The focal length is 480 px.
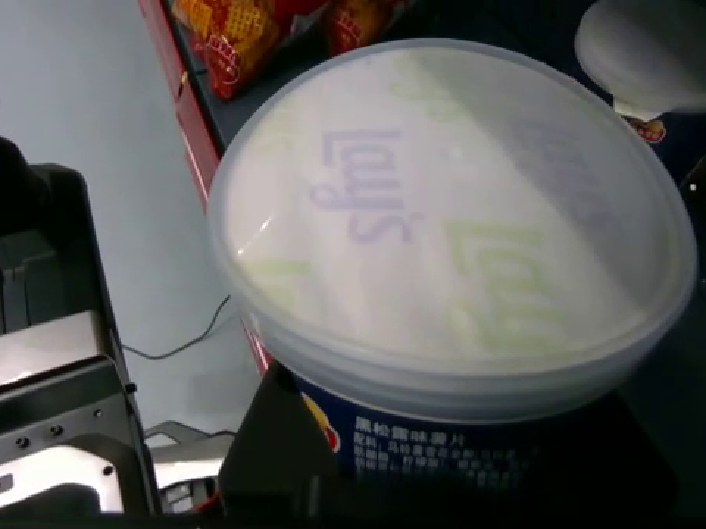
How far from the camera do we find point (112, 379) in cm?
45.7

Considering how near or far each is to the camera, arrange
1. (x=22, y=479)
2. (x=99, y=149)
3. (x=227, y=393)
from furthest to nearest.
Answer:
1. (x=99, y=149)
2. (x=227, y=393)
3. (x=22, y=479)

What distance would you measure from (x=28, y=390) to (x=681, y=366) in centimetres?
52.6

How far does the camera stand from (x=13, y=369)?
17.45 inches

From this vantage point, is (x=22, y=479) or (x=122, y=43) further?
(x=122, y=43)

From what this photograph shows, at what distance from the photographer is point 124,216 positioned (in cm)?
145.0

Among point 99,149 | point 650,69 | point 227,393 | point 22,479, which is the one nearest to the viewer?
point 650,69

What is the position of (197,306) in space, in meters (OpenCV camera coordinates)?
(-0.405, 0.111, 1.287)

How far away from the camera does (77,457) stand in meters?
0.419

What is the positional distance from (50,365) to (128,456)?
112mm

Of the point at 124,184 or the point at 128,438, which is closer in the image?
the point at 128,438

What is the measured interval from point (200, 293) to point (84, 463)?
0.913m

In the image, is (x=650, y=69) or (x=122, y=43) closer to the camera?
(x=650, y=69)

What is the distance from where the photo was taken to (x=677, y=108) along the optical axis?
0.164 meters

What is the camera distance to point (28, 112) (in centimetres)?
170.0

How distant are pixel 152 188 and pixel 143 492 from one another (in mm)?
1248

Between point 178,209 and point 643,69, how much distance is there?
141.3 centimetres

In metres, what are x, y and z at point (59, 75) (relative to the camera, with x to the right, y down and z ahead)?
(-1.054, -0.681, 1.782)

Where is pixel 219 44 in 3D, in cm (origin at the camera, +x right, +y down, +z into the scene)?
(-12.5, -20.8, 46.1)

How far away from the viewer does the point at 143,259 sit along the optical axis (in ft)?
4.510

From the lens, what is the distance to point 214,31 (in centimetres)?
45.9

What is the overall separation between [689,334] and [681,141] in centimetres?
22.2

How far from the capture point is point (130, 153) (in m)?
1.564
